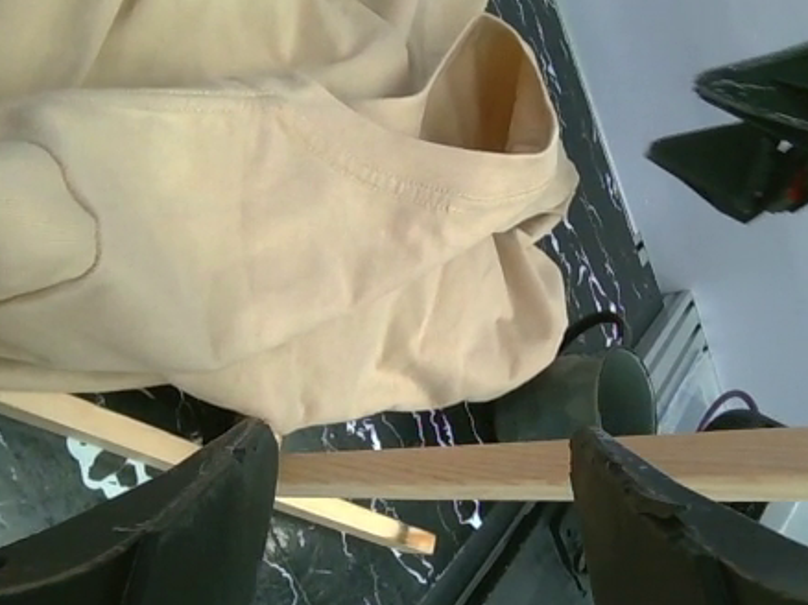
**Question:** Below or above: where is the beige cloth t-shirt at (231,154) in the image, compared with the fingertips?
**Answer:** above

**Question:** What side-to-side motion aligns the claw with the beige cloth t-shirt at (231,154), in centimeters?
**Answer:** left 8.1 centimeters

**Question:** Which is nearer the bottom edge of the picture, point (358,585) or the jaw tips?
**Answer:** point (358,585)

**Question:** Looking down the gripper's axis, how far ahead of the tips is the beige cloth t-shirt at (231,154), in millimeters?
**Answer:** approx. 160 millimeters

